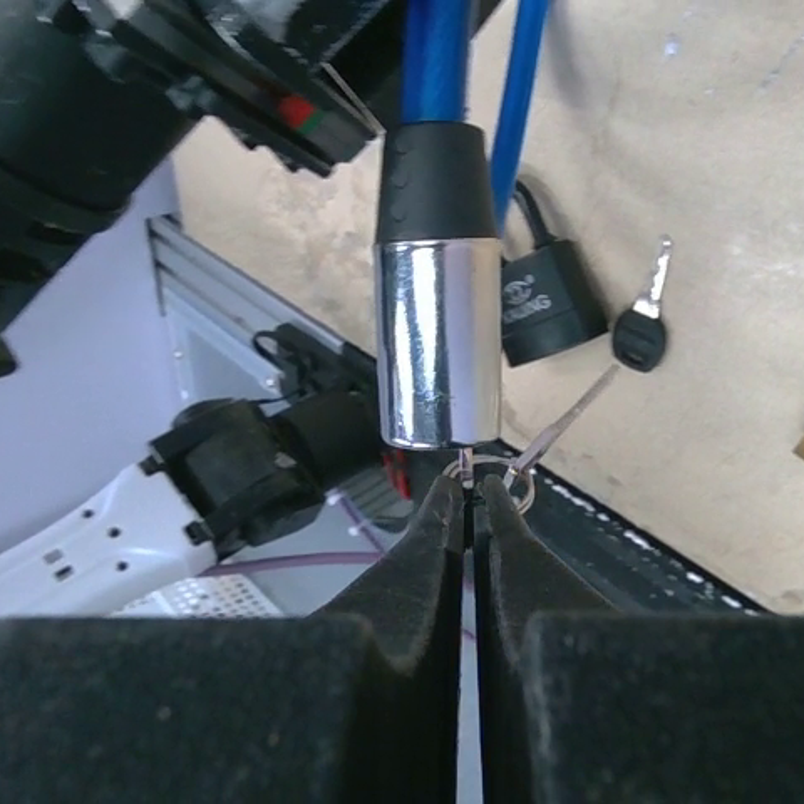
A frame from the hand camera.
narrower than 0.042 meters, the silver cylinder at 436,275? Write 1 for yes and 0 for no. 1
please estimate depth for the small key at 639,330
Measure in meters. 0.331 meters.
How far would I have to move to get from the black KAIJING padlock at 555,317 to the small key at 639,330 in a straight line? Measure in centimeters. It comes to 3.8 centimeters.
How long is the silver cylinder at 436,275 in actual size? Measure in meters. I make the silver cylinder at 436,275 about 0.038 meters.
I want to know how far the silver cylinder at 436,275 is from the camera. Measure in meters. I'd say 0.134 meters.
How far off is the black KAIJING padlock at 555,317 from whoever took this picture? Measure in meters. About 0.335 meters.
